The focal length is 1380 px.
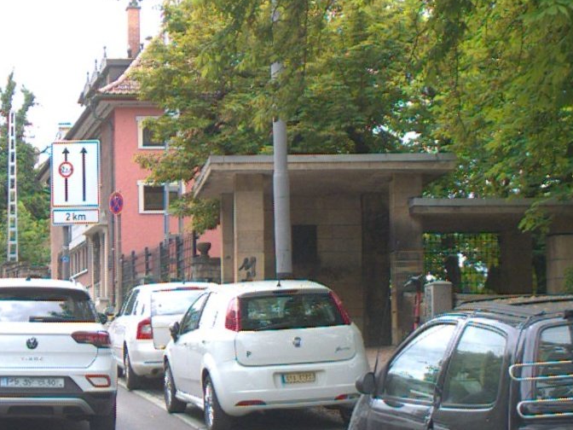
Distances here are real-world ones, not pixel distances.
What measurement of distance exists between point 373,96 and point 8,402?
17.0 meters

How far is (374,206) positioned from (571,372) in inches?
860

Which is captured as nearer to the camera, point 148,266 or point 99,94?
point 148,266

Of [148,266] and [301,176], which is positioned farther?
[148,266]

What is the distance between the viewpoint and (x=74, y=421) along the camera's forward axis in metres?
12.7

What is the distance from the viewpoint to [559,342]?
22.7 feet

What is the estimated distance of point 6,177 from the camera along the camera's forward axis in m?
74.8

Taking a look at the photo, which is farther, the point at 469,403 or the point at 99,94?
the point at 99,94

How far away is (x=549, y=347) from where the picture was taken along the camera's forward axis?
6.98m

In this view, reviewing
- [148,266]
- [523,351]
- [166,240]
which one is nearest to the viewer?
[523,351]

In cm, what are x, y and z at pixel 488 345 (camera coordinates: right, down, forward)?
(102, 64, 719)

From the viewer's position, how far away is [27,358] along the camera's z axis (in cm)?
1238

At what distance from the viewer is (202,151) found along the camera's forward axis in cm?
2944

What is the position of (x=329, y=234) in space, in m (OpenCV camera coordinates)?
(0.88, 0.38, 28.75)

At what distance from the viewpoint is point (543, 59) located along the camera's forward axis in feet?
55.2

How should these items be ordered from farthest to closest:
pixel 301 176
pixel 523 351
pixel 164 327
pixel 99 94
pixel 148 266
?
pixel 99 94, pixel 148 266, pixel 301 176, pixel 164 327, pixel 523 351

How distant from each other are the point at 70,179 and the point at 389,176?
10.9 meters

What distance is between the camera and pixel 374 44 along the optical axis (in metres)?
28.0

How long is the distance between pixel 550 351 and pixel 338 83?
851 inches

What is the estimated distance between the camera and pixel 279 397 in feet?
45.1

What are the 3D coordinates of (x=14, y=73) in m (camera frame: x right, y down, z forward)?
(-15.08, -7.51, 75.66)

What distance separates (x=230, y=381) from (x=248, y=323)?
60 centimetres

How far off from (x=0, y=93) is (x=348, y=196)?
50.8 m
